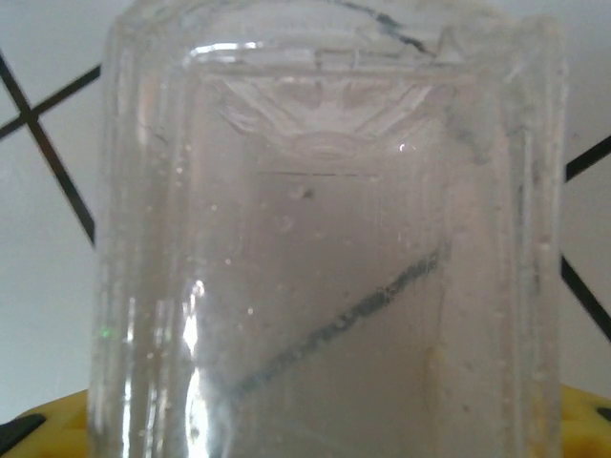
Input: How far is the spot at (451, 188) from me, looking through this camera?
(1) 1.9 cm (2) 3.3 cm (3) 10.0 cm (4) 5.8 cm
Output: 3
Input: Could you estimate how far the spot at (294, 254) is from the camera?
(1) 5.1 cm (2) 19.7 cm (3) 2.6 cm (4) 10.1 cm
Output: 4
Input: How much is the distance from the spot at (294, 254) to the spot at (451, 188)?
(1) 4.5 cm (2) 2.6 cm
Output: 1
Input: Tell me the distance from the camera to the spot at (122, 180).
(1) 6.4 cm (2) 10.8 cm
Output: 2
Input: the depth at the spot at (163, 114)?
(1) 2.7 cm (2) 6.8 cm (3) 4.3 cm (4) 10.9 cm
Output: 4
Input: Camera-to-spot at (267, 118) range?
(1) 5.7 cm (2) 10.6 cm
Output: 2
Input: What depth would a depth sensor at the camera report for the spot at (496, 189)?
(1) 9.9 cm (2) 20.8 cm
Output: 1
